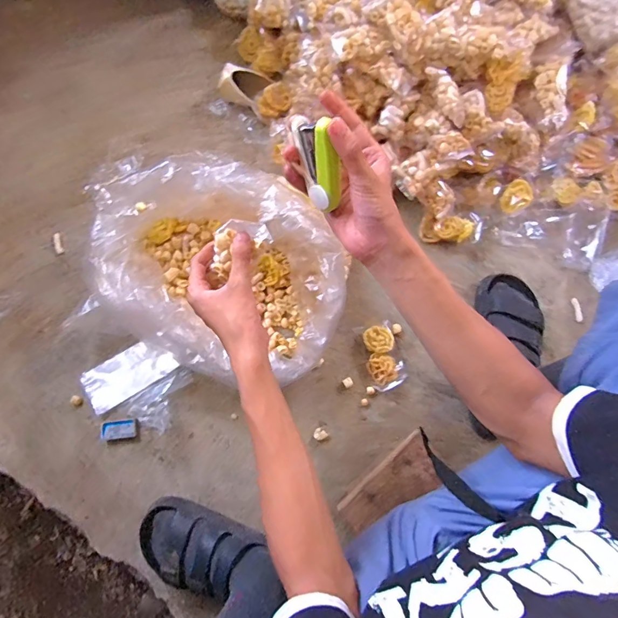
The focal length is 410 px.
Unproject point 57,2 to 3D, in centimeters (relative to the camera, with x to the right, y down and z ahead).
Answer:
(-53.3, -64.9, 86.3)

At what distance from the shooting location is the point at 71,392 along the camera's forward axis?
0.67 meters

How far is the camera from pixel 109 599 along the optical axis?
26.92 inches

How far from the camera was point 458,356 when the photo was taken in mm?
414

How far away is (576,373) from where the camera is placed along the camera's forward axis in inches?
18.85

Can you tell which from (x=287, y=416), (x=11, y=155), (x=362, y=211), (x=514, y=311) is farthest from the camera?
(x=11, y=155)

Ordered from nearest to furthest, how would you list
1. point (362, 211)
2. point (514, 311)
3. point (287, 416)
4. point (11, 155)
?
1. point (362, 211)
2. point (287, 416)
3. point (514, 311)
4. point (11, 155)

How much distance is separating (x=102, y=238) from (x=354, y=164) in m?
0.39

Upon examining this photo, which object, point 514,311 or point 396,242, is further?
point 514,311

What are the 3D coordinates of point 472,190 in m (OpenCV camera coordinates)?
(0.299, -0.217, 0.743)

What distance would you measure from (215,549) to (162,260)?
444mm

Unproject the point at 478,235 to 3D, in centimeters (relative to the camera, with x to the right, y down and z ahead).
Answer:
(29.9, -12.9, 71.8)

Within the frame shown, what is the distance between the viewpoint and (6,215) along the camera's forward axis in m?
0.71

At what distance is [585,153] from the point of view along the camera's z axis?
28.57 inches

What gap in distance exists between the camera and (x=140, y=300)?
593 millimetres

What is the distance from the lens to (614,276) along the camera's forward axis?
2.243 ft

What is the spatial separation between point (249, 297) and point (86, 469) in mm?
462

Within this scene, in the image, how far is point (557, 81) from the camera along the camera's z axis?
676mm

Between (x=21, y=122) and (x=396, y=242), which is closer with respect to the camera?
(x=396, y=242)

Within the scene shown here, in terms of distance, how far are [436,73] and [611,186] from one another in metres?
0.38

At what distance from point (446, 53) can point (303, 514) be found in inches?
28.01

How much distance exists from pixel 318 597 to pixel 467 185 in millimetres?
677

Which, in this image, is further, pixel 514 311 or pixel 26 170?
pixel 26 170
